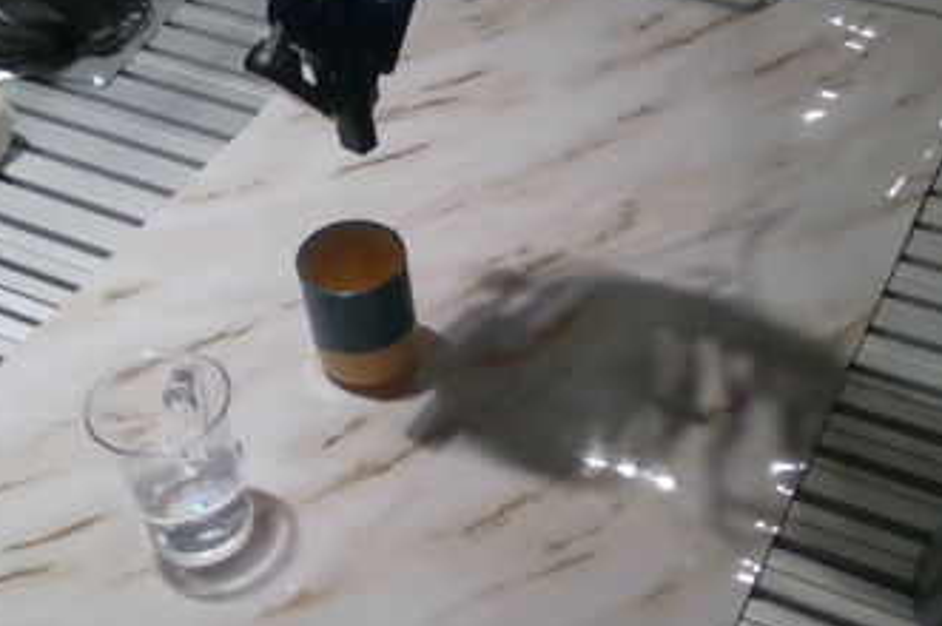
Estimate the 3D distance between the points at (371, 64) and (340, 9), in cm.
5.4
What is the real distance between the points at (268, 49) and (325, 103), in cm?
5.2
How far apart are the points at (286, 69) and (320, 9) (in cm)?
4.0
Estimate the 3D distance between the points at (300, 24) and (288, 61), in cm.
2.2
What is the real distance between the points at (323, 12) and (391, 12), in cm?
6.5
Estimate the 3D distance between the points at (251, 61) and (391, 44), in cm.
9.8
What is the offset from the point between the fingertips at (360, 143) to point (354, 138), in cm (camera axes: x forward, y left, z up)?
-1.7, 0.1, 0.0
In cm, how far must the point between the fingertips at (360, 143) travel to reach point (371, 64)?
5.8
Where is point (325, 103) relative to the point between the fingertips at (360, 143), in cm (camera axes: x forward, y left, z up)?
-5.7, 1.3, 1.3
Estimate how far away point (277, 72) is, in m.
0.747
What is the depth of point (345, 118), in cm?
81.4
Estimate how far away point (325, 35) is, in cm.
76.6
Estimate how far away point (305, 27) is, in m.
0.752
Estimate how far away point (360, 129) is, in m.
0.822
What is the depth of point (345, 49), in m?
0.776
